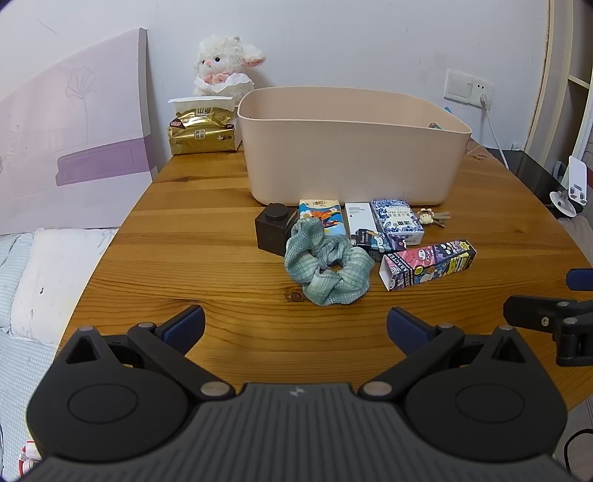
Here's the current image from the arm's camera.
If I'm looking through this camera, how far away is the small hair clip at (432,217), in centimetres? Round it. approx. 32 centimetres
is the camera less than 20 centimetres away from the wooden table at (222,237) no
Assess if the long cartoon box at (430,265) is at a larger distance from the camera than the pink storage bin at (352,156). no
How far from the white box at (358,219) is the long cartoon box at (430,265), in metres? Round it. approx. 0.10 metres
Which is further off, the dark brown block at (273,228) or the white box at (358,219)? the white box
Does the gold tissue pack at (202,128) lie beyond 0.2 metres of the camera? yes
